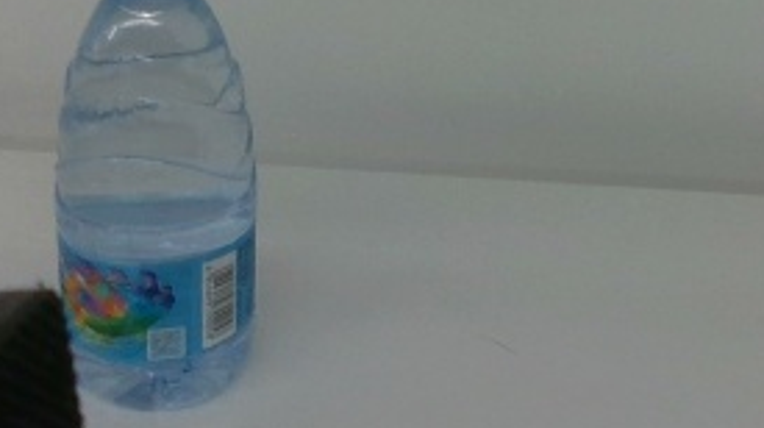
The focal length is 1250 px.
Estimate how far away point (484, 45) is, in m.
0.665
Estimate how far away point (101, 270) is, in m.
0.413
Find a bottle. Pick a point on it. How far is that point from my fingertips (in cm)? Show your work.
Where the fingertips would meet: pixel (526, 400), depth ≈ 11.9 cm
Bottle: pixel (156, 134), depth ≈ 41.7 cm
Ahead = object depth - fingertip depth = 41.7 - 11.9 = 29.8 cm
Right of the fingertips ≈ -10.4 cm
Down from the fingertips ≈ -0.8 cm
Straight-line distance = √(ahead² + right² + down²) = √(29.8² + (-10.4)² + (-0.8)²) = 31.6 cm
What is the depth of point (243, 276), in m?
0.443
